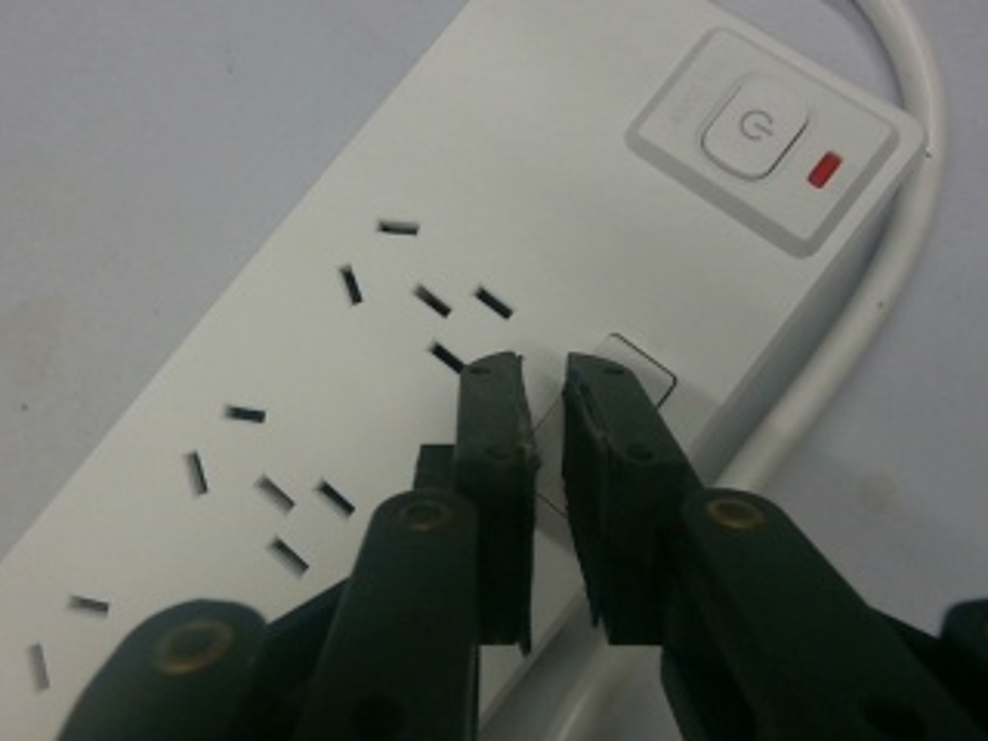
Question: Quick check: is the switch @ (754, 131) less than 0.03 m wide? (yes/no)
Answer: Yes

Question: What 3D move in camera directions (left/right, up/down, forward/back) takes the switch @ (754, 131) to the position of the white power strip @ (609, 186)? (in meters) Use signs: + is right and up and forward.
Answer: (-0.024, -0.009, 0.004)

